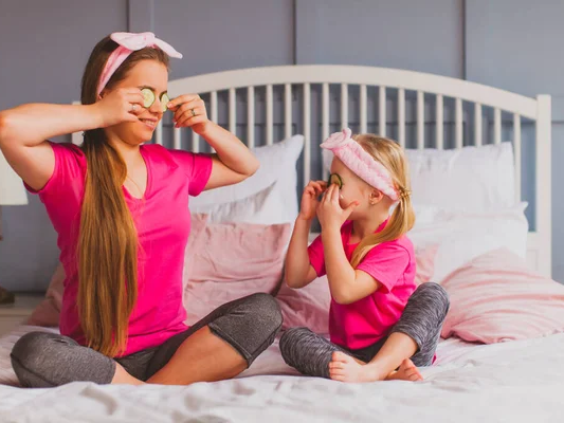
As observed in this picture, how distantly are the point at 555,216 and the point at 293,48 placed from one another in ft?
3.87

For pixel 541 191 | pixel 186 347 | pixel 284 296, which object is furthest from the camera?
pixel 541 191

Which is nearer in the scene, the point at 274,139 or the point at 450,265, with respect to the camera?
the point at 450,265

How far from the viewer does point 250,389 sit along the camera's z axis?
3.94 ft

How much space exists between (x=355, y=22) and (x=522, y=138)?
0.77 metres

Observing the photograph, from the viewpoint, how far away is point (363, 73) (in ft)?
8.78

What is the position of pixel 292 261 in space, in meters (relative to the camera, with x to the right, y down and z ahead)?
(0.02, 0.11, 1.66)

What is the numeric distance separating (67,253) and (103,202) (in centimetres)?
15

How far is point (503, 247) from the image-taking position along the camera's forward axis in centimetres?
214

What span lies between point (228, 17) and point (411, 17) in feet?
2.28

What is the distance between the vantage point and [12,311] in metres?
2.54

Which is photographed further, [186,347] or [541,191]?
[541,191]

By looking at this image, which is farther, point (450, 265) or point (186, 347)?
point (450, 265)

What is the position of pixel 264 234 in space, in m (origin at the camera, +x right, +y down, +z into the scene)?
(-0.05, 0.07, 2.14)

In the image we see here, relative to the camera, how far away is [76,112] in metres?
1.35

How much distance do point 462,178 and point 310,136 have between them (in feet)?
1.99

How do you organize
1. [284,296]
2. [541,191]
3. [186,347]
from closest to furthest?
[186,347]
[284,296]
[541,191]

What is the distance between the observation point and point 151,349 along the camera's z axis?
152 cm

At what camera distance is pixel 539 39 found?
2.77 m

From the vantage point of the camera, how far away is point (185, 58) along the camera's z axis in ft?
9.26

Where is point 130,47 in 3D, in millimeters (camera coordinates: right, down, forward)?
(-300, -326, 1455)

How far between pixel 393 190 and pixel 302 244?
23cm

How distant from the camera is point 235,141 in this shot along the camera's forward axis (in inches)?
64.2
